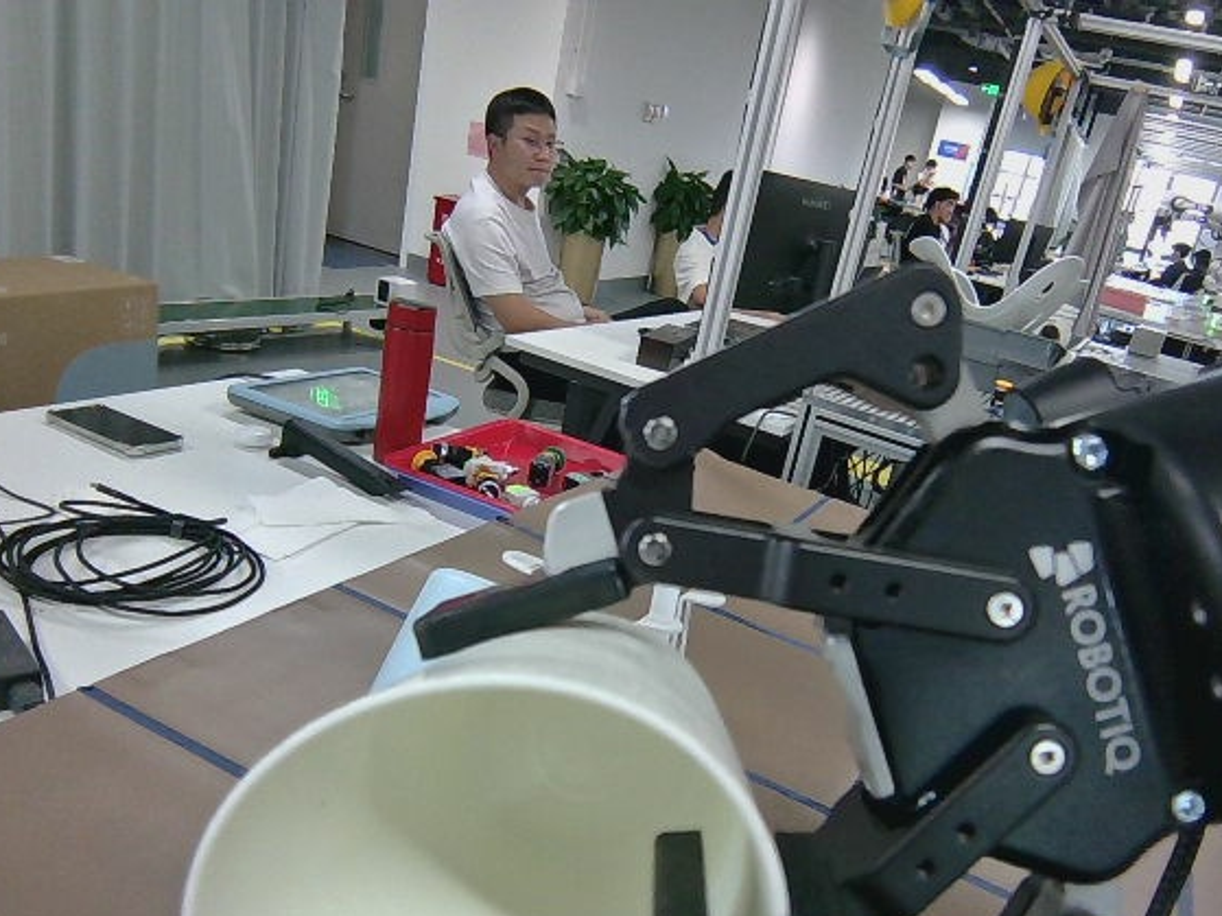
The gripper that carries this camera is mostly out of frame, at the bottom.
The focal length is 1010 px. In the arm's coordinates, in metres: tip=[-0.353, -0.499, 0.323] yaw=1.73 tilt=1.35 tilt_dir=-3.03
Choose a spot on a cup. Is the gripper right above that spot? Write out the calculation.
Cup: at (455, 829)
Spot straight below the gripper: (751, 905)
Error right in the picture ≈ -0.053 m
Error up in the picture ≈ 0.039 m
Picture right, in the arm's axes = (cos(yaw), sin(yaw)) = (cos(1.73), sin(1.73)) = (-0.159, 0.987)
Picture up, in the arm's axes = (-sin(yaw), cos(yaw)) = (-0.987, -0.159)
Move = error right · picture right + error up · picture up = -0.053 · (-0.159, 0.987) + 0.039 · (-0.987, -0.159) = (-0.030, -0.059) m
New position = tip + move = (-0.353, -0.499) + (-0.030, -0.059) = (-0.383, -0.558) m
Distance to move = √((-0.030)² + (-0.059)²) = 0.066 m
Lined up (within 0.02 m)? 0.066 ≥ 0.02, so no
